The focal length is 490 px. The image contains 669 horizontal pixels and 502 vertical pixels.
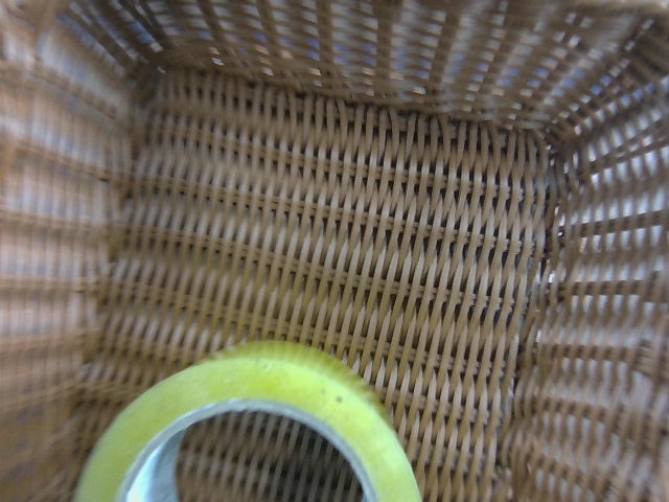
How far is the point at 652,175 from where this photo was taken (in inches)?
6.35

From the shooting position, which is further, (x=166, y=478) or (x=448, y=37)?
(x=166, y=478)

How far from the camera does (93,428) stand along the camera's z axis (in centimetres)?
19.7

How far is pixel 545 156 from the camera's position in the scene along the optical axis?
0.20 meters

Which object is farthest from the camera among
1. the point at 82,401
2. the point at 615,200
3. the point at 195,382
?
the point at 82,401

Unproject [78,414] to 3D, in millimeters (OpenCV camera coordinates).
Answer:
(-104, 66, 198)

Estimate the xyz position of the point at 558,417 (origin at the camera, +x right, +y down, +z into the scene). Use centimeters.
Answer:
(8.1, 5.9, 17.6)

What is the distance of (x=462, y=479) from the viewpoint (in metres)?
0.19

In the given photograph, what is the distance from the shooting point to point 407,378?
0.20 meters

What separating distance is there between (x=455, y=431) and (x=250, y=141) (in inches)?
5.78

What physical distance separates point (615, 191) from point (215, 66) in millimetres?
161

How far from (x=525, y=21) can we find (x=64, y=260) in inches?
7.21

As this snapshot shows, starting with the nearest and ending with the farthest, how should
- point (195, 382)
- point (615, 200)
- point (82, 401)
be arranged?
1. point (195, 382)
2. point (615, 200)
3. point (82, 401)

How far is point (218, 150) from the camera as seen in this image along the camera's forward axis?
20.3cm

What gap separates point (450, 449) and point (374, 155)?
0.407 feet

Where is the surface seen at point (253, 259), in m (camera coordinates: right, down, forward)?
(-0.034, 0.003, 0.202)

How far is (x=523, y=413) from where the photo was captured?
19.2 centimetres

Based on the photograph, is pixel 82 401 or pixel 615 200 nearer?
pixel 615 200

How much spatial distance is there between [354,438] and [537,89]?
141 millimetres

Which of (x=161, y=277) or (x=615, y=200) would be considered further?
(x=161, y=277)

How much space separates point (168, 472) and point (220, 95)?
15.4 centimetres

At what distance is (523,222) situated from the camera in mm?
201

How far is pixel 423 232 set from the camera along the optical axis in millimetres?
203
